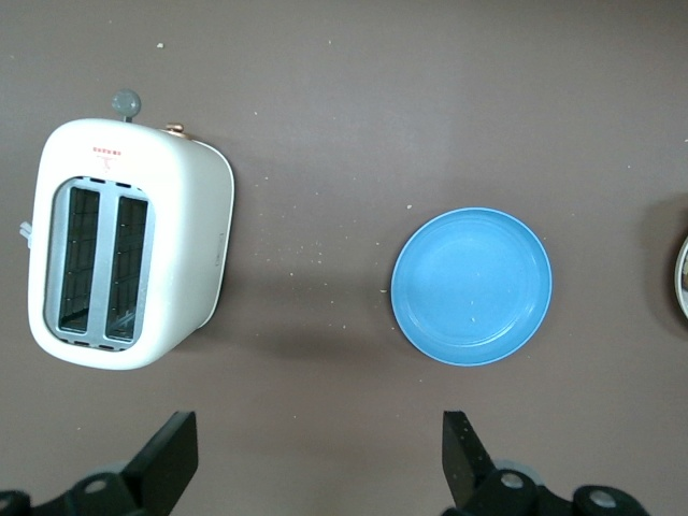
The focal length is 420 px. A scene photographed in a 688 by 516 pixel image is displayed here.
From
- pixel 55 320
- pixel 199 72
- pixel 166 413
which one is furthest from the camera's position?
pixel 166 413

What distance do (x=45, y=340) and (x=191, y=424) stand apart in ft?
1.01

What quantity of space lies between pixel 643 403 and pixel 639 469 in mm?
98

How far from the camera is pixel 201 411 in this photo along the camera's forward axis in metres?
0.56

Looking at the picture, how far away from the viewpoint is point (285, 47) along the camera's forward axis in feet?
1.59

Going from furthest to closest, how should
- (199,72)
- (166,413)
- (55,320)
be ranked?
(166,413)
(199,72)
(55,320)

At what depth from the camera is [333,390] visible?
552 millimetres

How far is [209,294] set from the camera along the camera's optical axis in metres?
0.48

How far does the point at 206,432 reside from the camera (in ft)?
1.84

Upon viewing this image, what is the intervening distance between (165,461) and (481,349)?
47.1 cm

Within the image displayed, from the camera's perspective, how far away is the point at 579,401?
559 mm

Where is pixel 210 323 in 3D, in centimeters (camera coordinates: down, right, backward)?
(7.8, -17.7, -53.6)

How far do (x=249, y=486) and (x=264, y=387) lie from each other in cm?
14.9

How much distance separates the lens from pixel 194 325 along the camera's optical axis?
45.6cm

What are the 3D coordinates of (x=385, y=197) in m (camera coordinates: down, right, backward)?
(-0.081, 0.047, -0.514)

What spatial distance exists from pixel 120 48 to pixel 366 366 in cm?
48.7

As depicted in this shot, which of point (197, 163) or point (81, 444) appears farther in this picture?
point (81, 444)

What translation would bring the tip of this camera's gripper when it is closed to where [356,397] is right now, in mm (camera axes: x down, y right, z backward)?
(117, 22, -390)

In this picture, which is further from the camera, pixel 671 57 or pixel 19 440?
pixel 19 440

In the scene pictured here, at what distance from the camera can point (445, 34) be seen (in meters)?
0.49

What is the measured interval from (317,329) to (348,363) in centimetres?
6.2

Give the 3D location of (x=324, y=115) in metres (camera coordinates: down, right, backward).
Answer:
(-0.176, -0.028, -0.498)

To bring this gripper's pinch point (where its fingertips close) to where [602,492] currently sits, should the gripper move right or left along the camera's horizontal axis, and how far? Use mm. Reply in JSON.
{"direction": "right", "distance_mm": 70}

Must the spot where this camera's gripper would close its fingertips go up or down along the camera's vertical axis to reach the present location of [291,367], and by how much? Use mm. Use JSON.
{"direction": "down", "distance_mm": 75}

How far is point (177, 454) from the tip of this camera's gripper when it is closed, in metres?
0.05

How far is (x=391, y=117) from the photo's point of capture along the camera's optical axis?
500 mm

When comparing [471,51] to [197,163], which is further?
[471,51]
